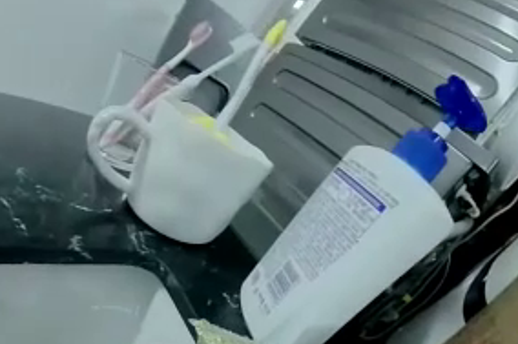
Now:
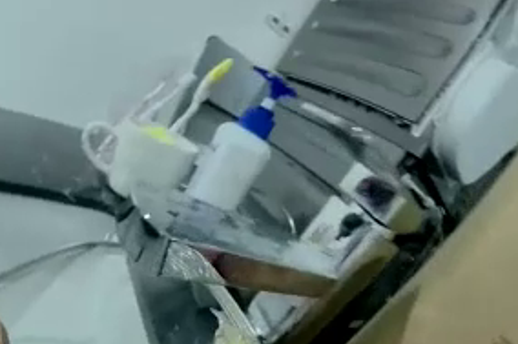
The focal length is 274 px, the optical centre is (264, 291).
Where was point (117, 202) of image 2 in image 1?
[158, 248]
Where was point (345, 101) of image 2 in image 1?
[394, 86]
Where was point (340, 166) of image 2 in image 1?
hidden
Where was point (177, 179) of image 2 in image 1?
[242, 204]
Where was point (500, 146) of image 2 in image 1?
out of view
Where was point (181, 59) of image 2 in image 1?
[157, 16]
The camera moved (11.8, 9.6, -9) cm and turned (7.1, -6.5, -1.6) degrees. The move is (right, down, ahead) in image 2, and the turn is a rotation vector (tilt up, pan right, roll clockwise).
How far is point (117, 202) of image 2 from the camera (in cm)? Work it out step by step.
Same point in image 1: (158, 248)
Lens distortion: too large to triangulate
Depth ≈ 30.0 cm
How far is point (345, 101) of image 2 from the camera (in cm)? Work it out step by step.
Same point in image 1: (394, 86)
Lens distortion: too large to triangulate
Depth ≈ 50.7 cm
